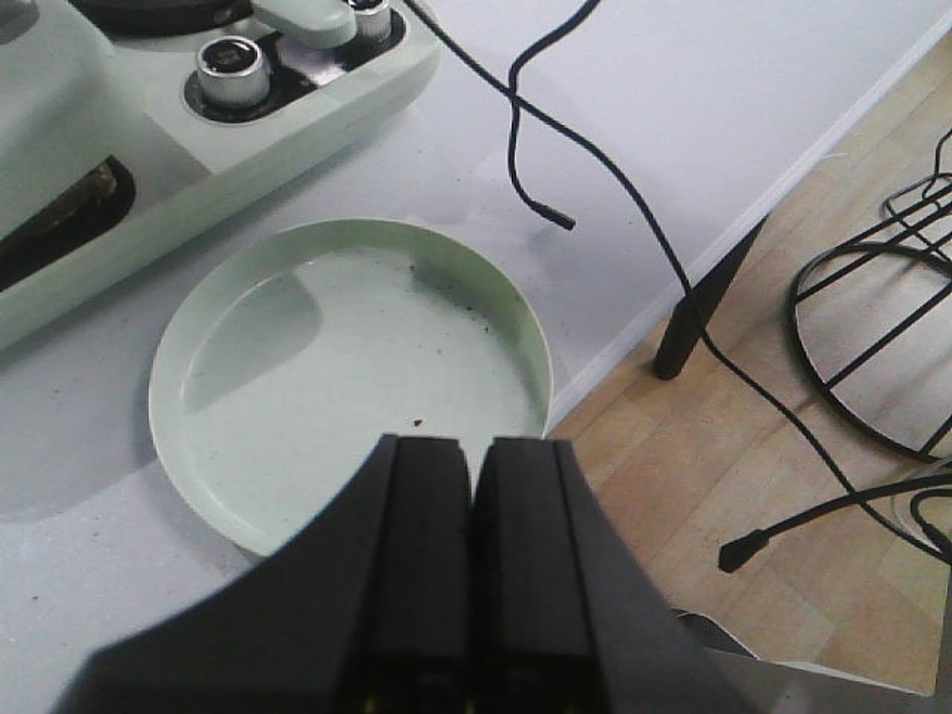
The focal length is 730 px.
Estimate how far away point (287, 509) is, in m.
0.318
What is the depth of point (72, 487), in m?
0.319
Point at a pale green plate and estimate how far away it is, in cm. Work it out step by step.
Pixel: (342, 333)
Opposite edges: (153, 437), (525, 301)
Span in pixels = sqrt((525 - 153)^2 + (437 - 301)^2) = 396 px
Real span: about 18.2 cm
Depth = focal length * real span / span in pixels = 730 * 18.2 / 396 = 33.6 cm
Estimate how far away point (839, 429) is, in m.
1.260
